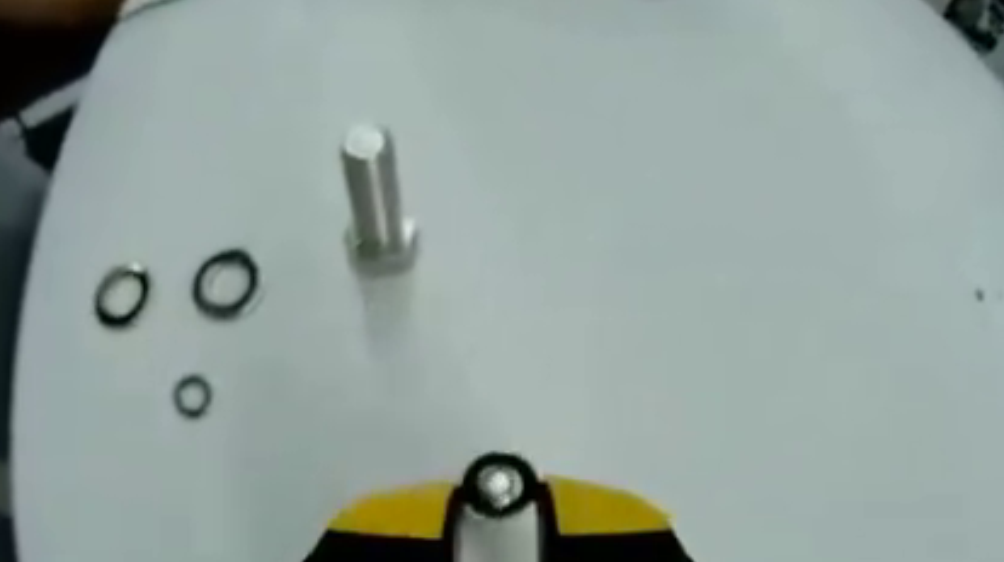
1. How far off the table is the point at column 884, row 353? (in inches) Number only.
0.0
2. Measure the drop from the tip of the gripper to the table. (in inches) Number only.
2.1
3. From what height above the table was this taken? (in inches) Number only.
7.6
